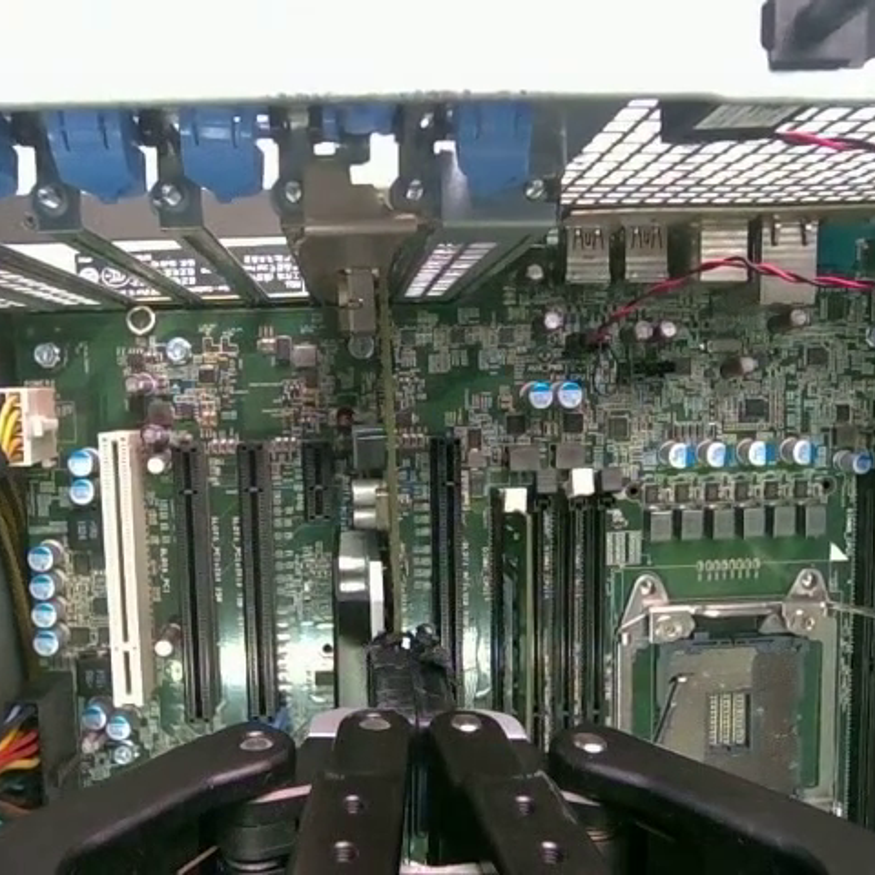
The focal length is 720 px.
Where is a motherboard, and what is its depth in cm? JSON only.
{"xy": [615, 520], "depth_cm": 23.6}
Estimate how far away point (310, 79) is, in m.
0.079
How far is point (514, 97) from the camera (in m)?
0.081
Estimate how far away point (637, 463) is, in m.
0.235
